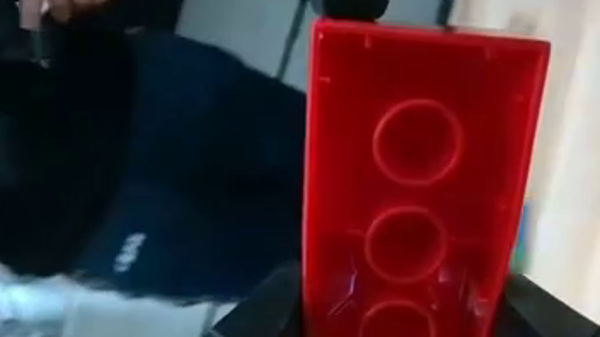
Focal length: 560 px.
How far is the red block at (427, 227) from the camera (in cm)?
8.2
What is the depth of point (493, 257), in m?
0.08
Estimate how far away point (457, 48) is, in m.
0.07
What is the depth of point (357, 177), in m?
0.08
